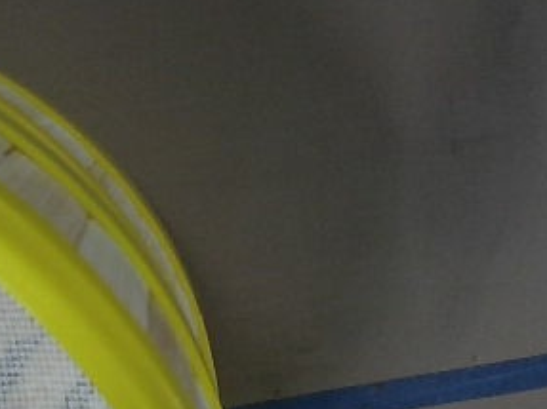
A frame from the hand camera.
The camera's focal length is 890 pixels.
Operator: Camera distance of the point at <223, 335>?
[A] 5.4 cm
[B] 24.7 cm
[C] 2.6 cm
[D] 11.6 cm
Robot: B
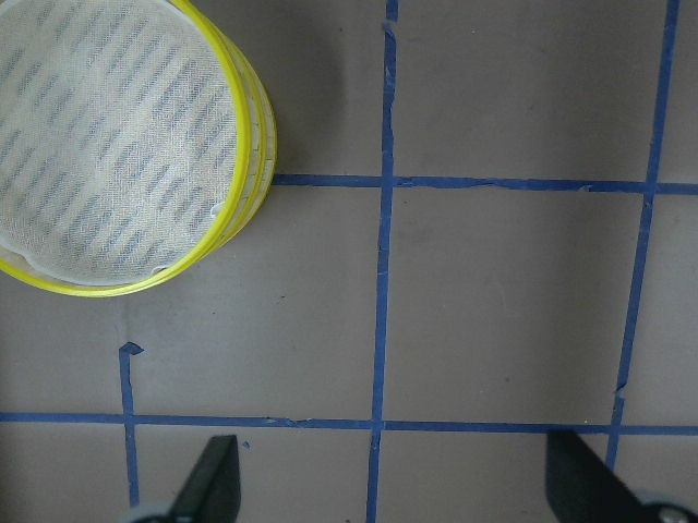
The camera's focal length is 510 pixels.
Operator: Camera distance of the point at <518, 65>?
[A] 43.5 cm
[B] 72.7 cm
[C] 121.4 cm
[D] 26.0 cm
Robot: A
